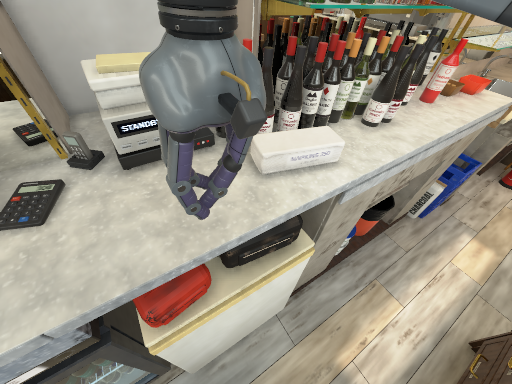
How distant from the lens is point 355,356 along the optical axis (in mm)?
1263

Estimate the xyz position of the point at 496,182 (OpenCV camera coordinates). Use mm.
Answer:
(2791, -110, 2492)

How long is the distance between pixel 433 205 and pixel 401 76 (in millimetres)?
1548

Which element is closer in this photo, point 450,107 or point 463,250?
point 450,107

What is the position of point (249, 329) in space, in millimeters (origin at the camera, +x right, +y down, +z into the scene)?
(-36, 765, 1194)

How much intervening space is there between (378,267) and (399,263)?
0.624 ft

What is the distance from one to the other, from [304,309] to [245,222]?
46.09 inches

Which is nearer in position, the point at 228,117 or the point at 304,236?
the point at 228,117

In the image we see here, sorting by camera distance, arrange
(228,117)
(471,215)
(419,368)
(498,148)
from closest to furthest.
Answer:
(228,117), (419,368), (498,148), (471,215)

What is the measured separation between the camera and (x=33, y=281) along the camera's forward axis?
0.421m

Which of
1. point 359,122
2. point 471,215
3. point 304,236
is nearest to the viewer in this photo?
point 304,236

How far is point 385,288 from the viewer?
1554 mm

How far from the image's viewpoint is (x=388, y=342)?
1.322 m

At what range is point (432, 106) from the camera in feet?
3.774

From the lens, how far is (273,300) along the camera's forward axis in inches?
40.83

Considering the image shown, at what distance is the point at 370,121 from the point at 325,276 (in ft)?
3.733

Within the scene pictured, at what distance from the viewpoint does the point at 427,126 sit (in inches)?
38.79

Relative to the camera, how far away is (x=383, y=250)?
177.0 centimetres

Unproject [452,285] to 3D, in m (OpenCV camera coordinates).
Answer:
(1.465, 0.697, 1.600)

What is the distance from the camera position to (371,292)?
1.527 m

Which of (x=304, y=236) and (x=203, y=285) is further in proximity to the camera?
(x=304, y=236)

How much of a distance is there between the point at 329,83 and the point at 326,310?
4.466 ft

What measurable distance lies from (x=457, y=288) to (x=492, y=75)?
6.776 feet
